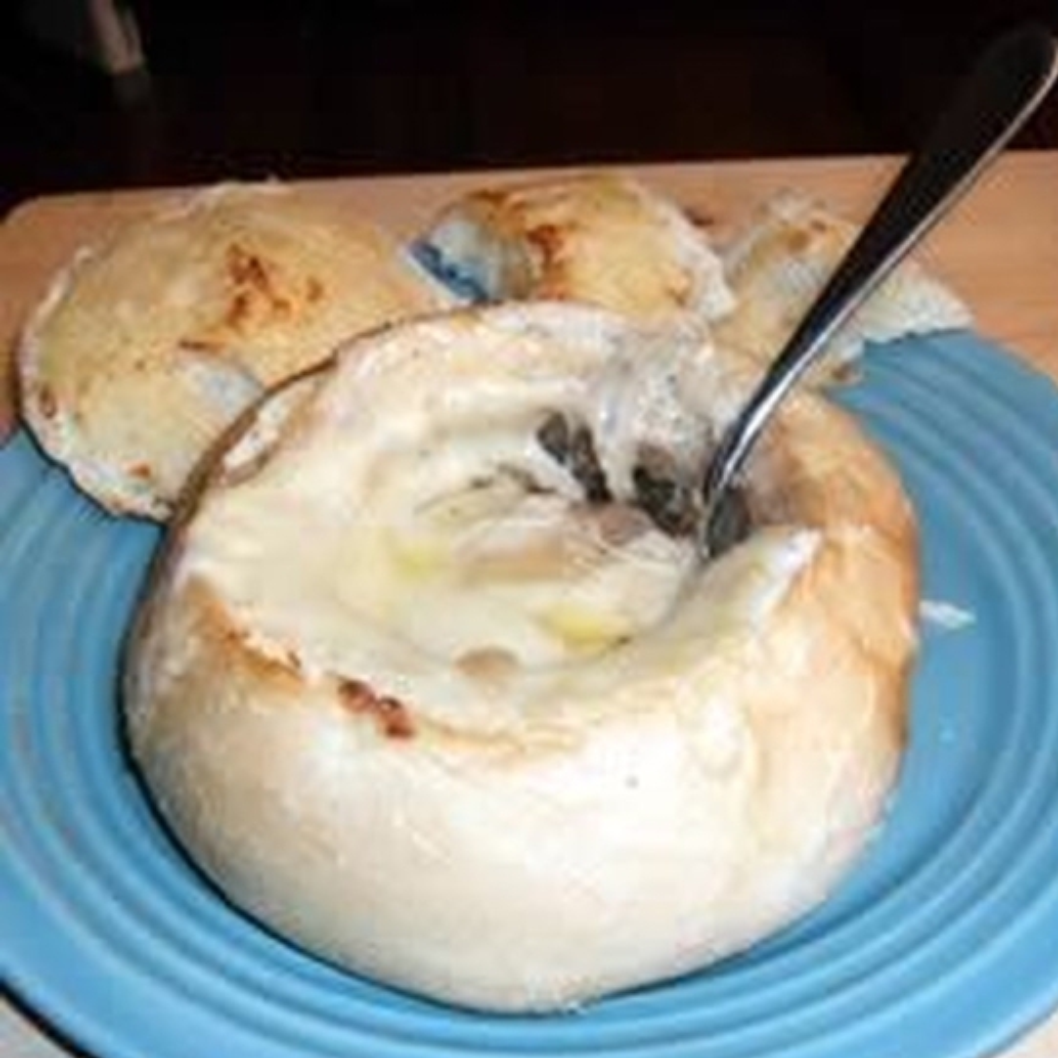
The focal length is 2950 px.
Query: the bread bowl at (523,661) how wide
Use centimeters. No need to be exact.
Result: 14 centimetres
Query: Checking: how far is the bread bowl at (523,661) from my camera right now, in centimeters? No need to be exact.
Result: 54 centimetres
